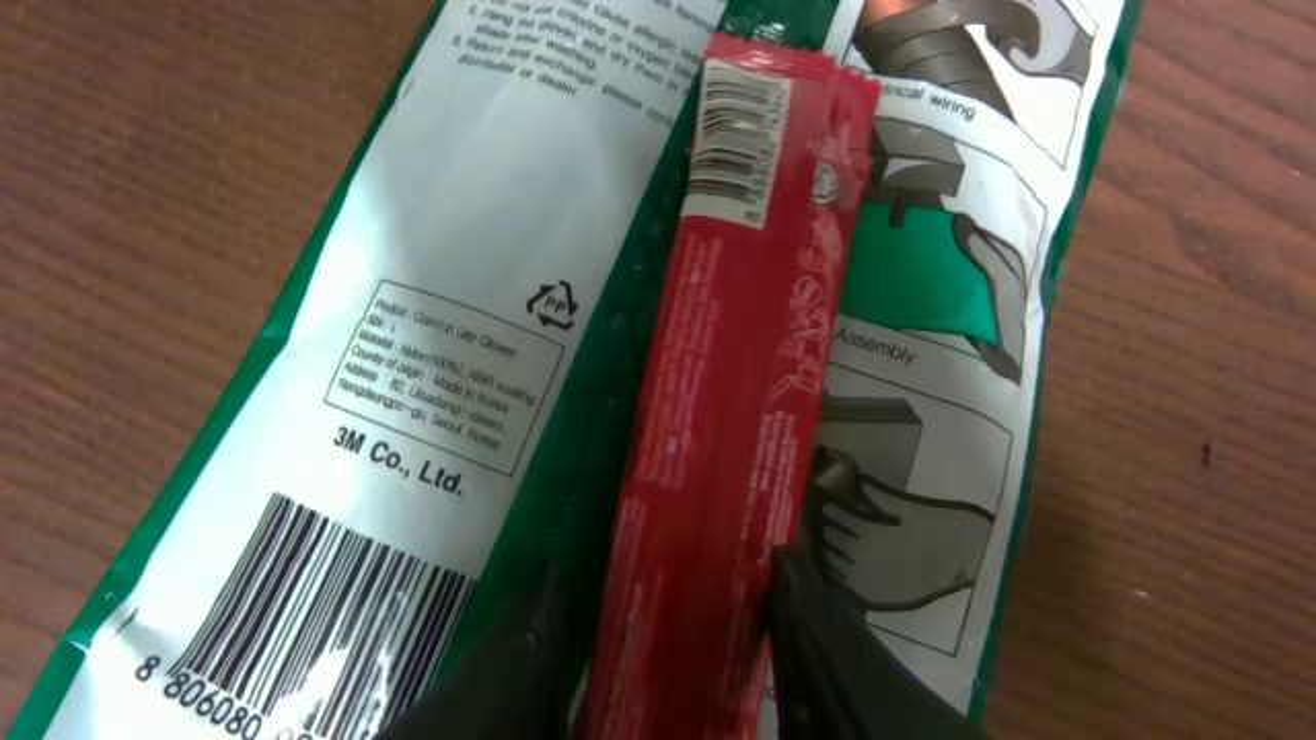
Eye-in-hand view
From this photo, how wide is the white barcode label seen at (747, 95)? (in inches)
0.6

